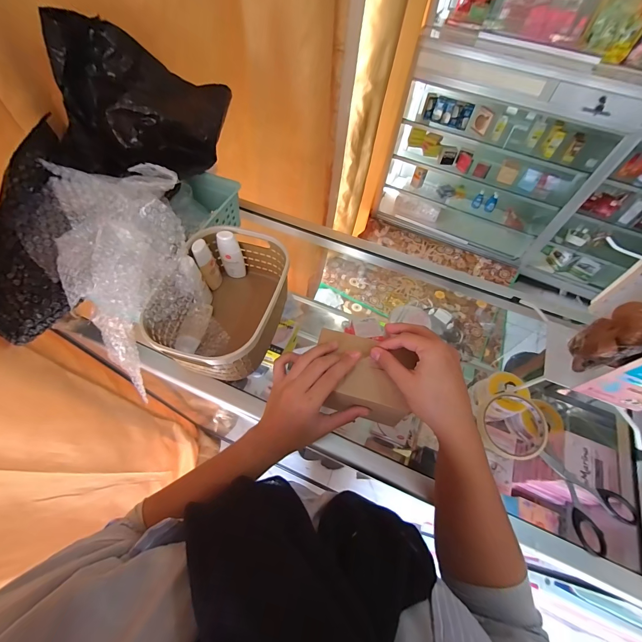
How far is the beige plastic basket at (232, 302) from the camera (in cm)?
46.8
